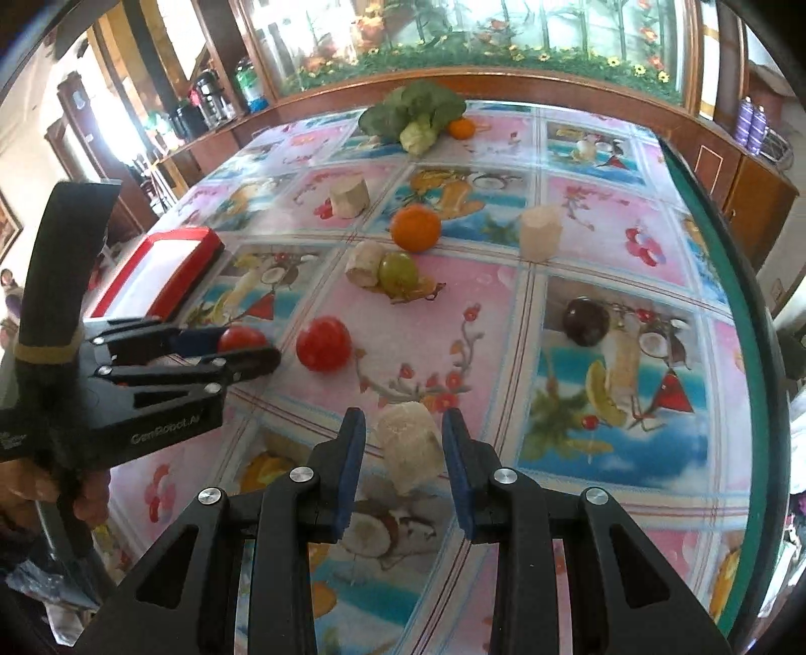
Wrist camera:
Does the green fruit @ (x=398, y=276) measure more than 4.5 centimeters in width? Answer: no
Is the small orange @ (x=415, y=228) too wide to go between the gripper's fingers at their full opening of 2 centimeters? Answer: yes
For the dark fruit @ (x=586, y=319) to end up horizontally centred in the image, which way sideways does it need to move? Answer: left
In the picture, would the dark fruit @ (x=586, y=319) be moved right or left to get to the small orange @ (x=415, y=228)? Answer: left
